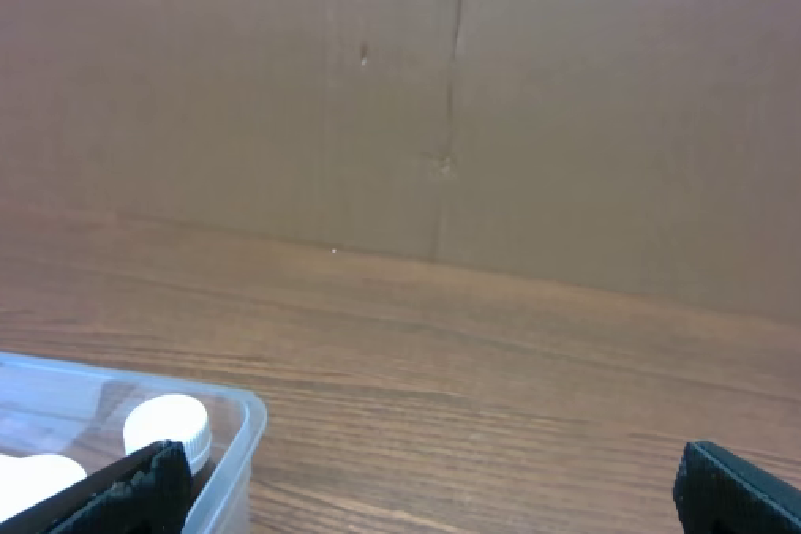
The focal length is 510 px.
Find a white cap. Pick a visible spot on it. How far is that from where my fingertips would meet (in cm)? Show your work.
Where the fingertips would meet: pixel (424, 470), depth ≈ 9.5 cm
White cap: pixel (168, 417), depth ≈ 20.2 cm
Ahead = object depth - fingertip depth = 20.2 - 9.5 = 10.7 cm
Right of the fingertips ≈ -10.1 cm
Down from the fingertips ≈ 1.9 cm
Straight-line distance = √(ahead² + right² + down²) = √(10.7² + (-10.1)² + 1.9²) = 14.8 cm
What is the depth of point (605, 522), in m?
0.314
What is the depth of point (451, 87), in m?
0.565
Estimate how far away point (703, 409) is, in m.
0.422
